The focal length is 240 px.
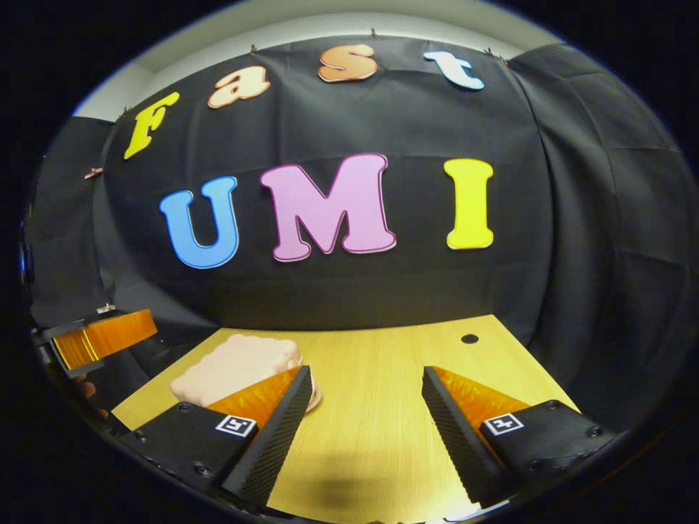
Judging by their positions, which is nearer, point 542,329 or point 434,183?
point 434,183

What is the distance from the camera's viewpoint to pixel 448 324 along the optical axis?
0.724 m

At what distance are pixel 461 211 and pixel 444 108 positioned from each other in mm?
380

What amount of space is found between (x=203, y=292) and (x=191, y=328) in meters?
0.228

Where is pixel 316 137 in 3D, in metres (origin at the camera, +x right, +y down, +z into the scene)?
(-0.096, -0.391, 0.559)

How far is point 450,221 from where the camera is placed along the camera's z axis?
24.30 inches

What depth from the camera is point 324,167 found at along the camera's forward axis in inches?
22.93

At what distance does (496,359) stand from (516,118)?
35.07 inches

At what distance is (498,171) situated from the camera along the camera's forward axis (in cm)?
56.1

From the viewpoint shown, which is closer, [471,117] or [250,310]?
[471,117]

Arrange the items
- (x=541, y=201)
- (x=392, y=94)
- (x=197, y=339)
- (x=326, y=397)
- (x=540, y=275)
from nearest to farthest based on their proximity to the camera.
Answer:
(x=326, y=397), (x=392, y=94), (x=541, y=201), (x=540, y=275), (x=197, y=339)

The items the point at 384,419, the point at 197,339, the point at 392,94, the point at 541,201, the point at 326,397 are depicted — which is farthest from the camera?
the point at 197,339

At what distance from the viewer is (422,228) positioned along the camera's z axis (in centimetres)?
62.8

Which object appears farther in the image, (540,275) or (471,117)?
(540,275)

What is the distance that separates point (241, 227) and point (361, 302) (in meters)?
0.456

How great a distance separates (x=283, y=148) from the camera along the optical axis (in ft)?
1.857

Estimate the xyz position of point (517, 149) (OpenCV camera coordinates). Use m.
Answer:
(0.544, -0.430, 0.533)

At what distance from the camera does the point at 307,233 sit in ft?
2.113

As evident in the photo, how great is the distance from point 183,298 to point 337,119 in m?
0.884

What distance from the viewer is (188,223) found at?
0.609m

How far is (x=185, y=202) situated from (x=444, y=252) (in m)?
0.825

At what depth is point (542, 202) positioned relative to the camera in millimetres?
575

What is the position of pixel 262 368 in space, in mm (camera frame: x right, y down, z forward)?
(-176, 238, 397)
